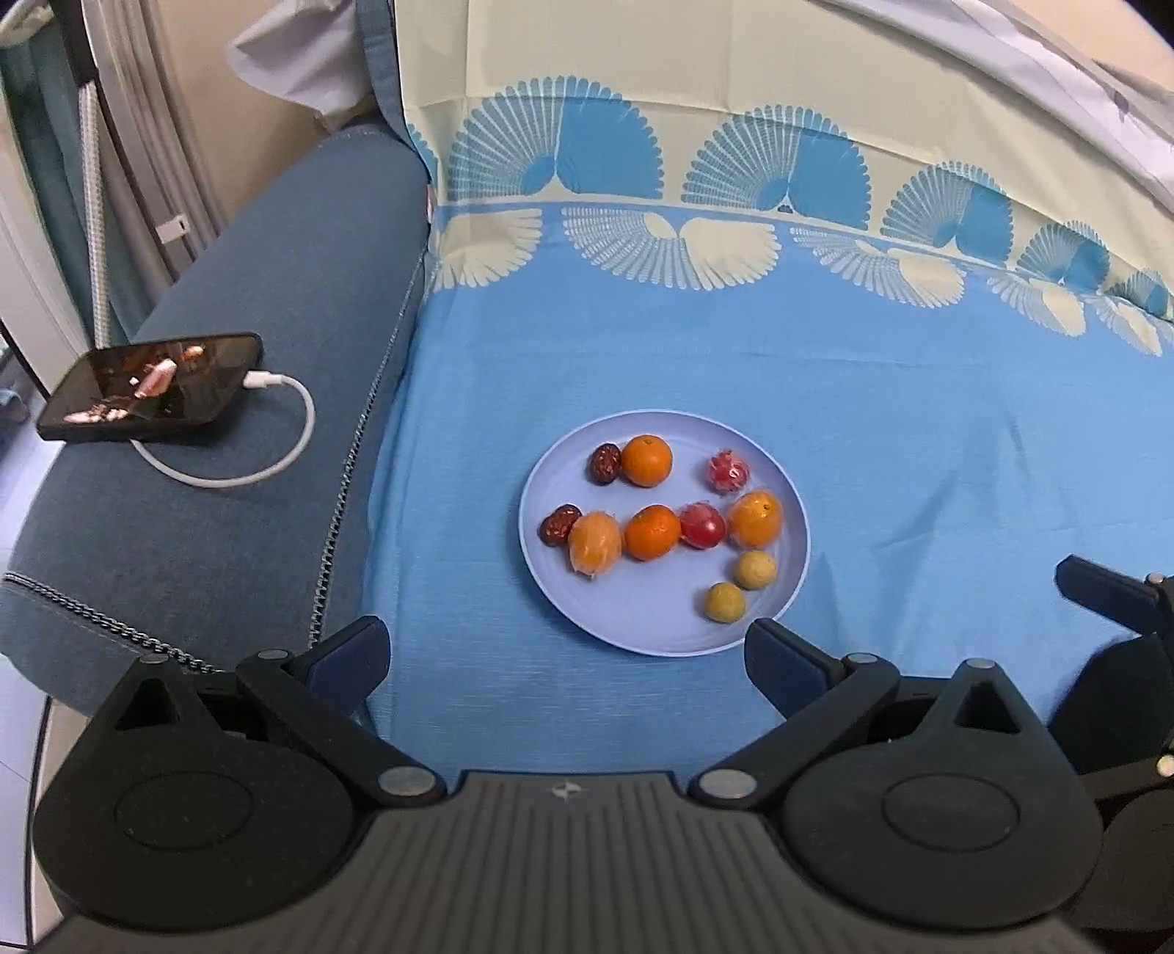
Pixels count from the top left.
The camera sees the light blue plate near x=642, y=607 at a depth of 34.4 cm.
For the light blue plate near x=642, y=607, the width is 19.9 cm.
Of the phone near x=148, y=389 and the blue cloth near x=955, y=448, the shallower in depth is the phone.
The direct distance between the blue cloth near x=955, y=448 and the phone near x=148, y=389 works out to 62.9 cm.
